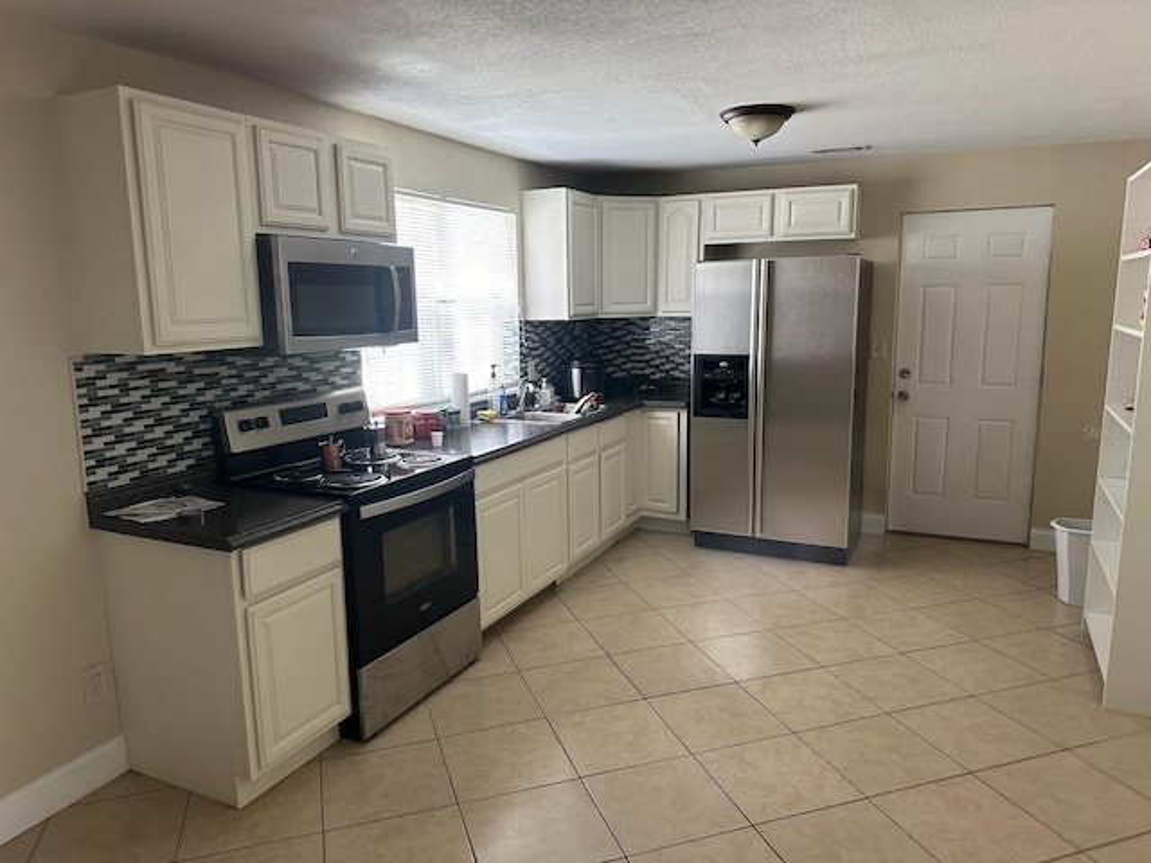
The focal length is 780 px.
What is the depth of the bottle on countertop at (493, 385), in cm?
432.0
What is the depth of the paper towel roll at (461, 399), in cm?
384.0
